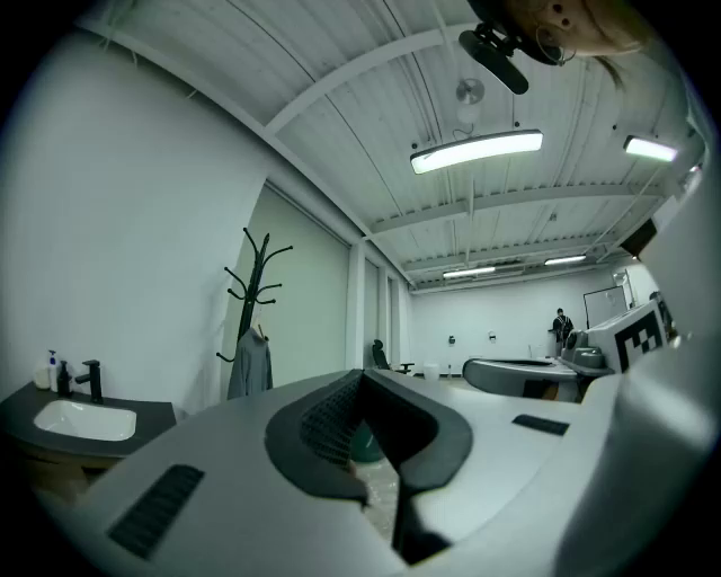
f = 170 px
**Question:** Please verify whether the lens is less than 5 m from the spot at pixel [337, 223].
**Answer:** Yes

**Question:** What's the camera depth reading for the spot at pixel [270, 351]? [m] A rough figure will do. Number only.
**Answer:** 1.3

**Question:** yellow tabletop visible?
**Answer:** No

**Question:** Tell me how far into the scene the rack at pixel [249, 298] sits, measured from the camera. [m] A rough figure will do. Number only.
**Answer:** 0.8

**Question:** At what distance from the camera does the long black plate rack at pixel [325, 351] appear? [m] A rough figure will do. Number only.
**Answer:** Not in view

